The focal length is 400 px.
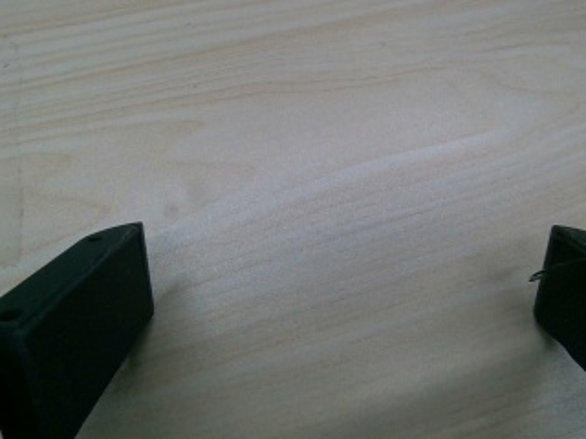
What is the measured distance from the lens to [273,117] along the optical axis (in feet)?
0.42

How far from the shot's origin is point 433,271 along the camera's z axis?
0.10 m

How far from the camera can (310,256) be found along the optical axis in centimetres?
10.7

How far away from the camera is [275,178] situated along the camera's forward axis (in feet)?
0.39

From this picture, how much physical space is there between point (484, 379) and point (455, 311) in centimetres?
1.7

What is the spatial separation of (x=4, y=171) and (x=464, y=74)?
15.1cm

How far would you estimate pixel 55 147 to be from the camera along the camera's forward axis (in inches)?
4.91

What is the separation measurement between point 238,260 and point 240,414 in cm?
3.7

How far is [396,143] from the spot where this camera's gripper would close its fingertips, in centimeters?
3.7

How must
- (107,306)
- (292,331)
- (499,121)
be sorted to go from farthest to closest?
(499,121)
(292,331)
(107,306)

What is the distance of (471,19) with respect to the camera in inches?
5.80

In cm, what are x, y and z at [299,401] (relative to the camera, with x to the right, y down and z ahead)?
(0.2, 4.2, 9.1)

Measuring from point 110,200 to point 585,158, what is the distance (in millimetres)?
144

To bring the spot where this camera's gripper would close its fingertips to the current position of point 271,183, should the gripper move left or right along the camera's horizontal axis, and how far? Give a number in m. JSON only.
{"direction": "left", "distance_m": 0.020}

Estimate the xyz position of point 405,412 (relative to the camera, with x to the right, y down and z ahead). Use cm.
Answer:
(2.6, 4.4, 9.0)

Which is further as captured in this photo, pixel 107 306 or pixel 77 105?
pixel 77 105

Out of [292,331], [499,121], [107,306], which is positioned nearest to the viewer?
[107,306]

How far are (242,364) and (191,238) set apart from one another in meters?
0.04

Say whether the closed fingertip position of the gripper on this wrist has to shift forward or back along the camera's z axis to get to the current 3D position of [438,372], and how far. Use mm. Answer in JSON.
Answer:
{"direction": "back", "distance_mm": 19}

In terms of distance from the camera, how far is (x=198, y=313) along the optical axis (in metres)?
0.10

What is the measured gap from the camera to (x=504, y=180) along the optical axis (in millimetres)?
116

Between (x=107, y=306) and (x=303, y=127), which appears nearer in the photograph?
(x=107, y=306)

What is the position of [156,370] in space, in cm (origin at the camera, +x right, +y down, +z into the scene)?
(-3.2, 3.6, 9.5)

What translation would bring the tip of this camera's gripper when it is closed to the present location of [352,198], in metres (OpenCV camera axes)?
(0.003, -0.013, 0.002)

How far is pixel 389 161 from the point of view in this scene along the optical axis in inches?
4.71

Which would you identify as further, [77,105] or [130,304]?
[77,105]

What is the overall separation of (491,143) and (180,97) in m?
0.10
